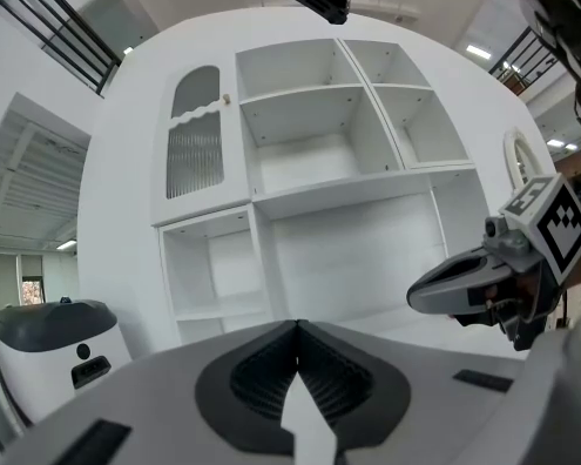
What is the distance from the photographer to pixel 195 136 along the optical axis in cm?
44.7

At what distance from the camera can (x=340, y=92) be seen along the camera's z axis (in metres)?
0.47

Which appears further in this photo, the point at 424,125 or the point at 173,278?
the point at 424,125

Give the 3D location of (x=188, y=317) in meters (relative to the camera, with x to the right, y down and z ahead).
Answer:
(-0.265, 0.220, 0.399)

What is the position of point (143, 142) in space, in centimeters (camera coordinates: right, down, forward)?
(-82.6, -50.6, 77.8)

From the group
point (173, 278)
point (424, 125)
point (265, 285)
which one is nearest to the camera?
point (265, 285)

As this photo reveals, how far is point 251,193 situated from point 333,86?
16.47 inches

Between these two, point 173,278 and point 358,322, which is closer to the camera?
point 173,278

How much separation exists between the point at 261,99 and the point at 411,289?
0.59 m

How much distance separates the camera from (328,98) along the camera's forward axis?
1.597 ft

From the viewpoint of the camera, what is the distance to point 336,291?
627 millimetres

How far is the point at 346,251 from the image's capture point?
64.1 cm

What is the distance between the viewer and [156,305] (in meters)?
0.67

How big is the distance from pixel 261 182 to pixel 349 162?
35.7 cm

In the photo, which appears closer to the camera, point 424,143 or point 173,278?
point 173,278

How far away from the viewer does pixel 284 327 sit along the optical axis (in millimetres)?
101

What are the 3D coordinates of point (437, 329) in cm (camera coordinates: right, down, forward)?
(52.9, 35.1, 48.1)

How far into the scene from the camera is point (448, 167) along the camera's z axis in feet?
1.29

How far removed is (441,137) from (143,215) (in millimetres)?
1307

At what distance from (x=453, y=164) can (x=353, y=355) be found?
0.62m

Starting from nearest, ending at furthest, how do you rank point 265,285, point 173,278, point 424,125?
point 265,285
point 173,278
point 424,125

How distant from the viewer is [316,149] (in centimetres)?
68.0

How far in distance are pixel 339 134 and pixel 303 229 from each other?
0.43 m
